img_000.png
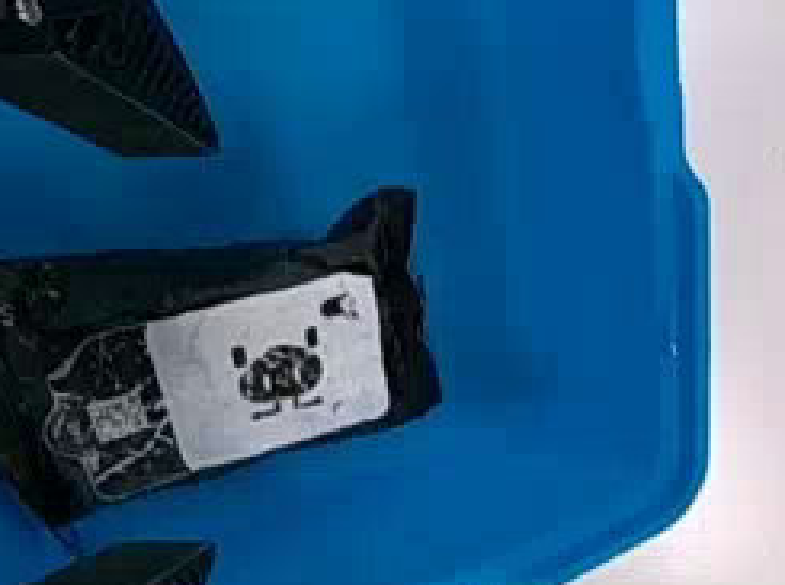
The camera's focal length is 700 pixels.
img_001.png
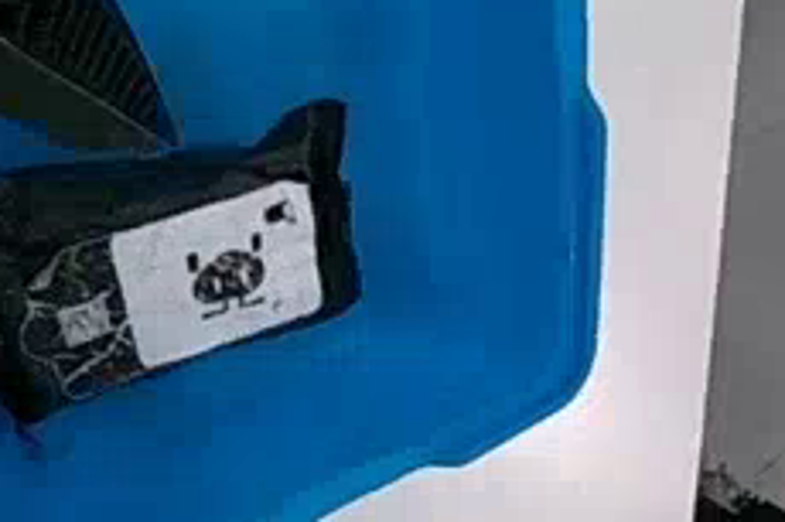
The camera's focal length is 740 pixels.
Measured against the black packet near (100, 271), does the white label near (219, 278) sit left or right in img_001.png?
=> right
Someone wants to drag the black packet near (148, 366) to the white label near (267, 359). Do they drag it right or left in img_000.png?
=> right
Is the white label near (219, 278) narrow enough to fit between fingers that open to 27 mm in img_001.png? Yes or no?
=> no
